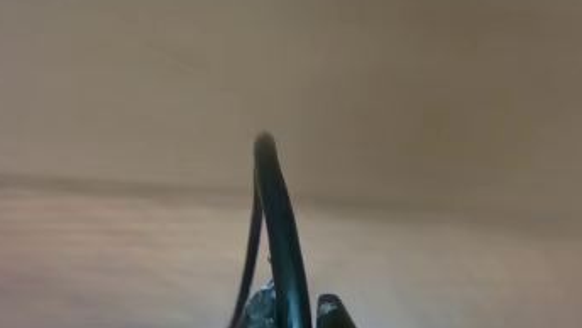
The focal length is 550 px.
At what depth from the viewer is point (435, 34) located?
9.02 inches

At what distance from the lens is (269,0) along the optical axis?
0.224 metres

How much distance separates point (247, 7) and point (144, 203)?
0.211 meters

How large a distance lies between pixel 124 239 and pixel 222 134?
0.402 feet

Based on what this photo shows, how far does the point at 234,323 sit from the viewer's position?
0.352 m

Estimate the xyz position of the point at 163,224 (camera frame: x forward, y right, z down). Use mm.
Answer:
(388, -88, 41)

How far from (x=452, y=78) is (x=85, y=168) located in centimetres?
24.8

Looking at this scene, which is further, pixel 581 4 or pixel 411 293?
pixel 411 293

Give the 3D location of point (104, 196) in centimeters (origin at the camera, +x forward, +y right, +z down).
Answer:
(40.1, -13.3, 2.3)

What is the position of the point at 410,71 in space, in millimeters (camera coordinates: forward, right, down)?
(252, 56, -43)

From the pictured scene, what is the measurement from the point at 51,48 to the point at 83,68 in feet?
0.060

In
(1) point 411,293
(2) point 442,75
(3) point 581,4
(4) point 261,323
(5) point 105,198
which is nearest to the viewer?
(4) point 261,323

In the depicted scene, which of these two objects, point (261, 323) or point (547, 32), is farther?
point (547, 32)

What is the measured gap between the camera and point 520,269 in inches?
13.93

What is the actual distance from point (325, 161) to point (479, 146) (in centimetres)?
8.9

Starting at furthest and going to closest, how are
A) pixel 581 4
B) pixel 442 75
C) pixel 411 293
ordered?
pixel 411 293, pixel 442 75, pixel 581 4

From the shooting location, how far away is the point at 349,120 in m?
0.292

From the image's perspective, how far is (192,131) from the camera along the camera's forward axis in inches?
12.48

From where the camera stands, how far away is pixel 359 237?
372 millimetres

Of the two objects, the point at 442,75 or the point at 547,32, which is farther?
the point at 442,75

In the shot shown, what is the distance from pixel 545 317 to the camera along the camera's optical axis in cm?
33.9

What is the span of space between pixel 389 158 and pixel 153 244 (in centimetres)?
17.3

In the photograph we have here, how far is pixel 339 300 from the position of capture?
0.345m
